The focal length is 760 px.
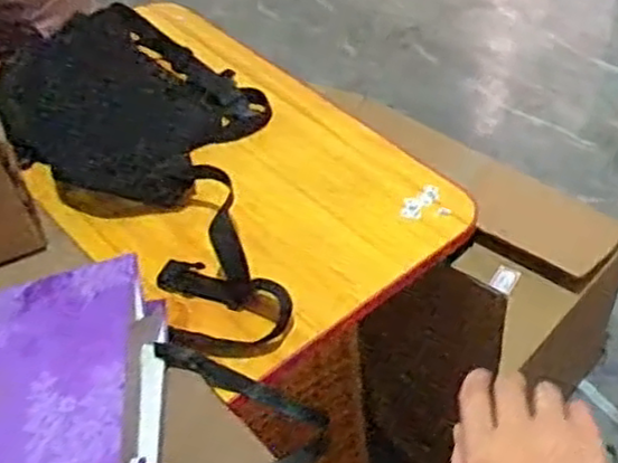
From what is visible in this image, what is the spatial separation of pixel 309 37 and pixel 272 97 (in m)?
1.15

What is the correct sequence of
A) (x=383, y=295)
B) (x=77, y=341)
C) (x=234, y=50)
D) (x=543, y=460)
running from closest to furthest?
(x=543, y=460) < (x=77, y=341) < (x=383, y=295) < (x=234, y=50)

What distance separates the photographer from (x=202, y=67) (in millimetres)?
936

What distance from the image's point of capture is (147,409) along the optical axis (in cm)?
59.6

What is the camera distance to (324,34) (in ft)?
6.51

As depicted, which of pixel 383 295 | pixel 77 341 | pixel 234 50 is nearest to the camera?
pixel 77 341

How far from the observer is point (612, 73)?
82.34 inches

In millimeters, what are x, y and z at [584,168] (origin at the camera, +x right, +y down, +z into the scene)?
(657, -152, 1739)

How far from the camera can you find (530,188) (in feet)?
4.56

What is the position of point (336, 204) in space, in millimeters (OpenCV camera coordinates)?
(33, -27, 788)

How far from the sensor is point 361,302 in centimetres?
69.7

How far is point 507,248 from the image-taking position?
3.633ft

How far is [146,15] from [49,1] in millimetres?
192

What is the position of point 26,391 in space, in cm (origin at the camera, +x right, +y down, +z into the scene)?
(-19.1, 11.4, 57.2)

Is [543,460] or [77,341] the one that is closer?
[543,460]

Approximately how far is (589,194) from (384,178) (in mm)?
1027

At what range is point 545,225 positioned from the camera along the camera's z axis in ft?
4.48

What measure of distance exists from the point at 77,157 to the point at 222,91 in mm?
174

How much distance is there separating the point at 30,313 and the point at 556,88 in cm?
184.1

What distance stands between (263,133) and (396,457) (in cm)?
52.4

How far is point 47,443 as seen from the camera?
1.784 feet
